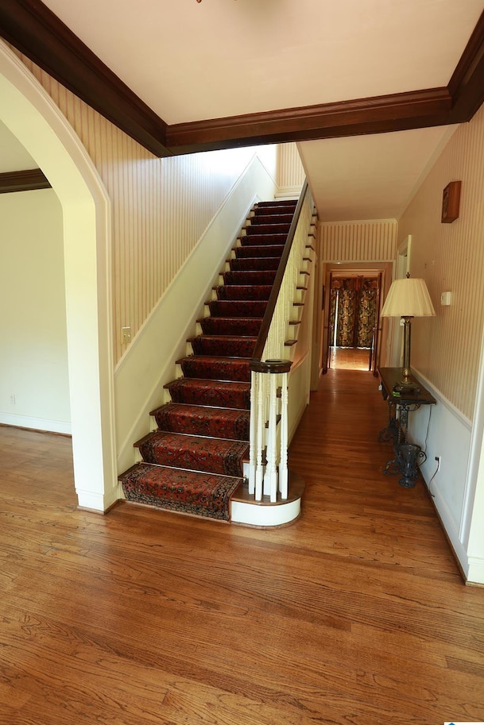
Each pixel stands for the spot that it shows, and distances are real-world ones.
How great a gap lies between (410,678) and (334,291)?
11.2 m

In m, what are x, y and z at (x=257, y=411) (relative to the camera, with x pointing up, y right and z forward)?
(-0.33, 0.10, 2.52)

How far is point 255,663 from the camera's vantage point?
1563 millimetres

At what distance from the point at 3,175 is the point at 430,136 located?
3941mm

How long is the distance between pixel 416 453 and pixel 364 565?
51.9 inches

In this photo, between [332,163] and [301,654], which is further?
[332,163]

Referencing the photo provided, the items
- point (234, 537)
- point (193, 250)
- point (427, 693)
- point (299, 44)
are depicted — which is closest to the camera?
point (427, 693)

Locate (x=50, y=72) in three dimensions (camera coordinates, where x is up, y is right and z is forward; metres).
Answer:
(1.54, -1.01, 1.97)

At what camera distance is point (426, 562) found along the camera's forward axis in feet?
7.17

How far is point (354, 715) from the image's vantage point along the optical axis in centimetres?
137

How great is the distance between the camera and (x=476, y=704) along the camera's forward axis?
4.60 ft

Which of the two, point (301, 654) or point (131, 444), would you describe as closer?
point (301, 654)

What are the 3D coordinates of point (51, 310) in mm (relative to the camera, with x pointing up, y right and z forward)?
(567, -2085, 4088)

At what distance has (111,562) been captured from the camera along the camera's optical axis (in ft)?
7.13

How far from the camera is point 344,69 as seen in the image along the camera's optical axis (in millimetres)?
2068

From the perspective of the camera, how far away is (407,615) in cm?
180

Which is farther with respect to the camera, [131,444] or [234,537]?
[131,444]

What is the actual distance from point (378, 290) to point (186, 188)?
631cm

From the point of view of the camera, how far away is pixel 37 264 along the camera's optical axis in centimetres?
406

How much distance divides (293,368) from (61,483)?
7.86 ft

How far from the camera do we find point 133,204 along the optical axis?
285 cm

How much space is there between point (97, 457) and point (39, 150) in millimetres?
1971

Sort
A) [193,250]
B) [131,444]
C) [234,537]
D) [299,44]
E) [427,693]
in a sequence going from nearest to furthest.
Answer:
[427,693] → [299,44] → [234,537] → [131,444] → [193,250]
